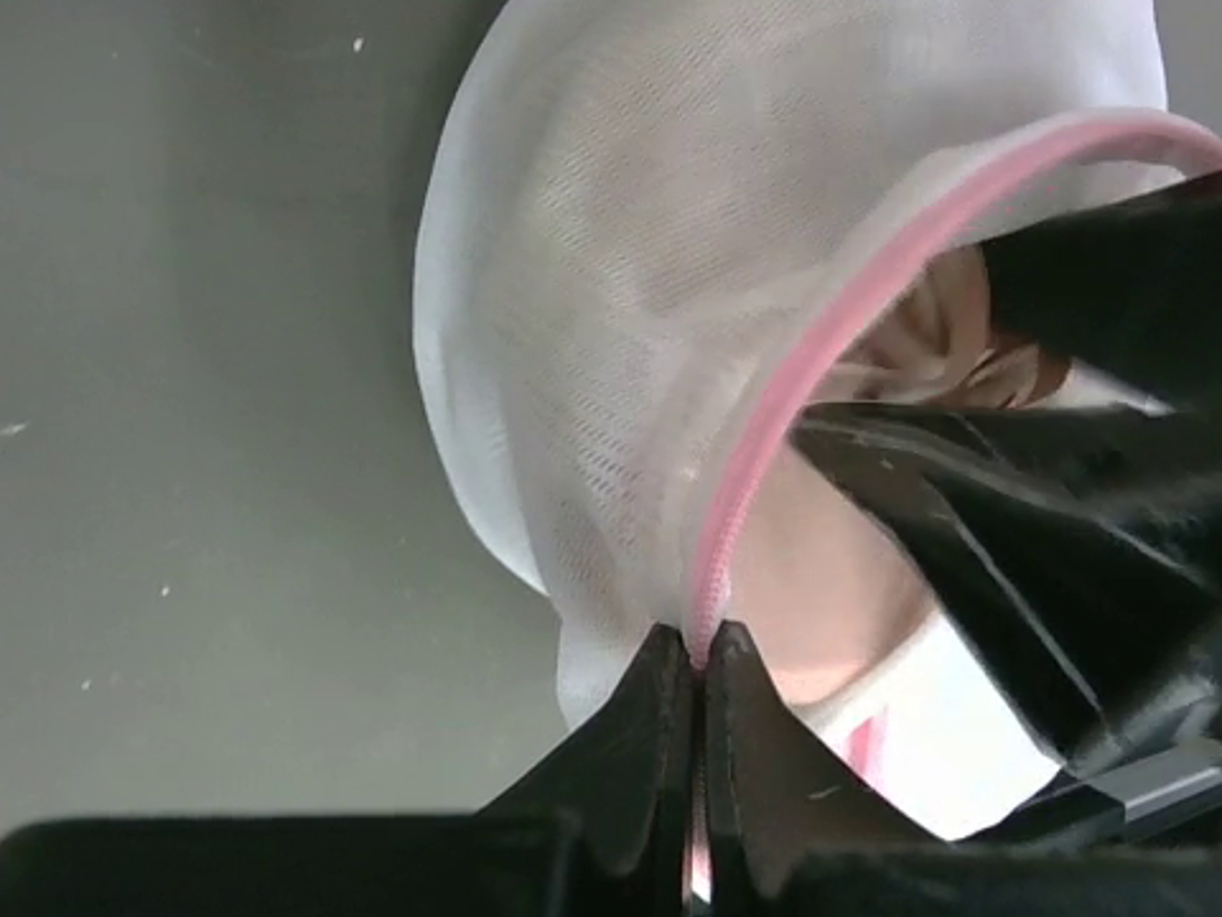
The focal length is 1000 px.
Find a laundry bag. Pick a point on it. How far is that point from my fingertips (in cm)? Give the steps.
Where the fingertips would meet: pixel (699, 642), depth ≈ 14.9 cm
Laundry bag: pixel (744, 131), depth ≈ 15.7 cm
Forward = object depth − fingertip depth = 15.7 − 14.9 = 0.8 cm
Right of the fingertips ≈ 0.7 cm
Down from the fingertips ≈ -8.0 cm
Distance = √(forward² + right² + down²) = √(0.8² + 0.7² + (-8.0)²) = 8.1 cm
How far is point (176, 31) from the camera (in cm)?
16.7
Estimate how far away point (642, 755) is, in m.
0.093
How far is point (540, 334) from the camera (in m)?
0.161
